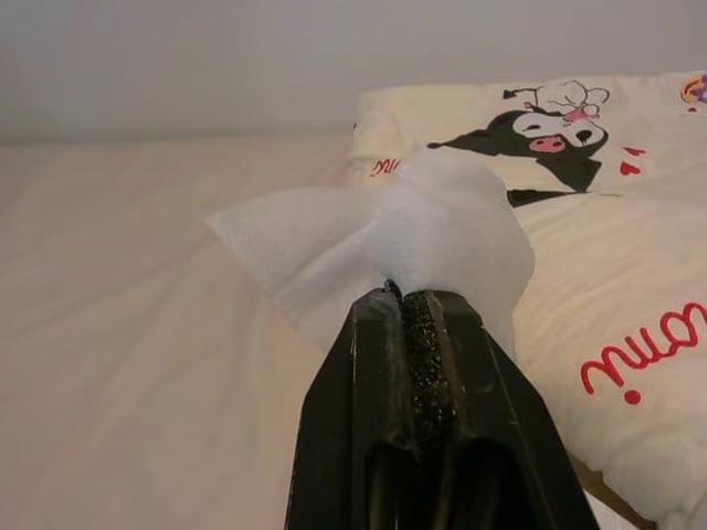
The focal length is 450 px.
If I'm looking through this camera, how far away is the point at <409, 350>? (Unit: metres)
0.072 m or so.

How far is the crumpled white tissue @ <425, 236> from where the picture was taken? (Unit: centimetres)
Roughly 10.2 cm.

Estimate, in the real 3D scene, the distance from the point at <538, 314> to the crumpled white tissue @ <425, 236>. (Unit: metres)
They're about 0.212 m apart.

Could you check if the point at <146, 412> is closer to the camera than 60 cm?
yes

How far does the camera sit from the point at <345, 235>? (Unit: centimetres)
It's about 12.0 cm away.

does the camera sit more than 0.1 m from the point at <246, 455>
yes

